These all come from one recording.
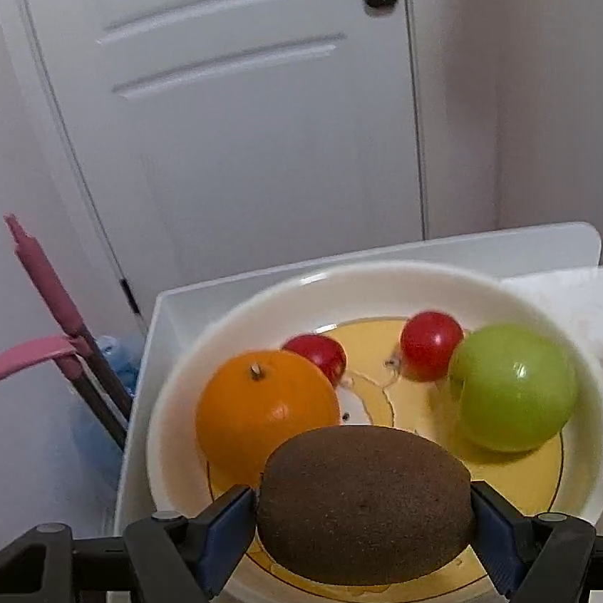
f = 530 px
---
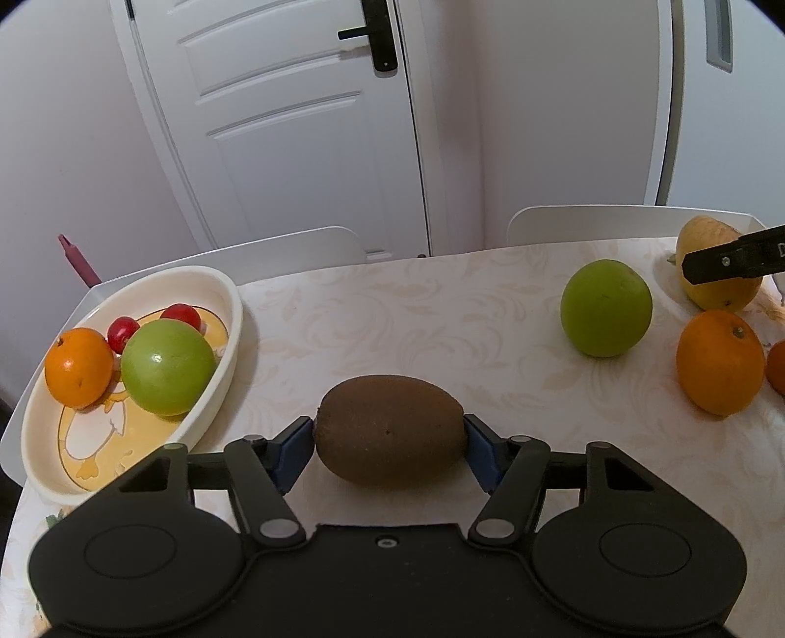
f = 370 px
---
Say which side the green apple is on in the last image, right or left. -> left
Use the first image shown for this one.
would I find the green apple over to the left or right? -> right
